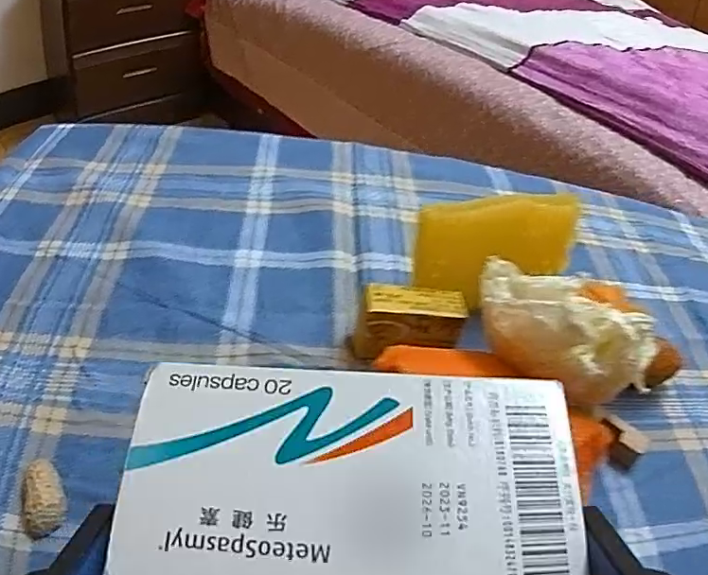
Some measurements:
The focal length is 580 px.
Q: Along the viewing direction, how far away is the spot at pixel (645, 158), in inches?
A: Its depth is about 29.6 inches.
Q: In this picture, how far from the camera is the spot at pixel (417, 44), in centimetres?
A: It's 102.3 centimetres away.
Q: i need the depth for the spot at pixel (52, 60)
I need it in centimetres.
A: I'd say 148.5 centimetres.
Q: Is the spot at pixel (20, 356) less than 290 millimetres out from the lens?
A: Yep.
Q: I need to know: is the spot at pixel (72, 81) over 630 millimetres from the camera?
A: Yep.
